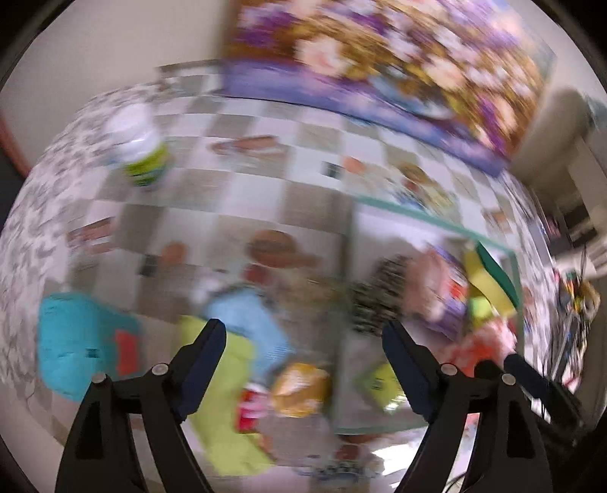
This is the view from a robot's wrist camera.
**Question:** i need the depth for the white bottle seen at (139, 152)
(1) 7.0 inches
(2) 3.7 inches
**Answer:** (1) 7.0 inches

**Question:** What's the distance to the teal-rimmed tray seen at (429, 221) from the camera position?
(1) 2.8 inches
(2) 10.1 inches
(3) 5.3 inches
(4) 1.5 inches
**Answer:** (2) 10.1 inches

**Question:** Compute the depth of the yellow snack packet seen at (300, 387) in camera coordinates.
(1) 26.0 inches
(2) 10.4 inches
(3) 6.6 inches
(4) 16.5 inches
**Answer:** (3) 6.6 inches

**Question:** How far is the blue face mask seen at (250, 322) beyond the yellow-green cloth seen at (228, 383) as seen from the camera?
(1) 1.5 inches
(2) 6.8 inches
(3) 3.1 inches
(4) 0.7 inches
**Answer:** (1) 1.5 inches

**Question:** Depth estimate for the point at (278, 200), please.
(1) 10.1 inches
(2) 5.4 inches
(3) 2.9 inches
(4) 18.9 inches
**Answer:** (1) 10.1 inches

